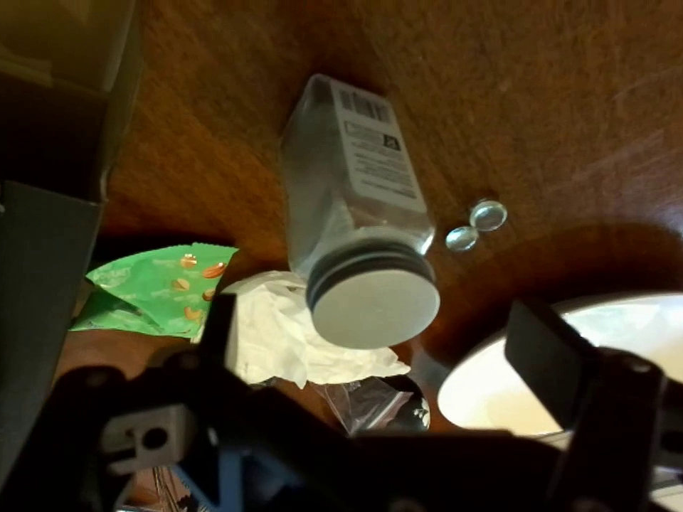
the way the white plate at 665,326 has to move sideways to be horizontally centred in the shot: left.
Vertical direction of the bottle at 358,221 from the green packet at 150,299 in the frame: up
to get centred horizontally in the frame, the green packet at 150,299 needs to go right.
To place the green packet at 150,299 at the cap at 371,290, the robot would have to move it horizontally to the right in the image.
